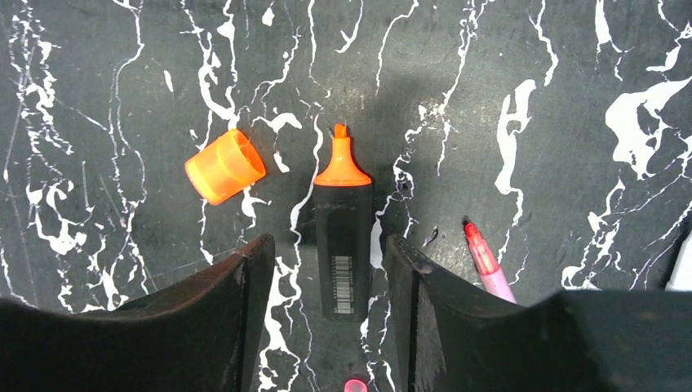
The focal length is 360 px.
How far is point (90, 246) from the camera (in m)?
0.203
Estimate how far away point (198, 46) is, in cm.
17.0
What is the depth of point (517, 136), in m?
0.163
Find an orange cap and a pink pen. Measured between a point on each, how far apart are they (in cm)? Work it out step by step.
Orange cap: at (224, 167), depth ≈ 16.7 cm
Pink pen: at (491, 273), depth ≈ 16.9 cm
Gap in the image plane ≈ 13.6 cm
Depth gap = 16.9 − 16.7 = 0.2 cm
Distance = √(gap in the image plane² + depth gap²) = √(13.6² + 0.2²) = 13.6 cm
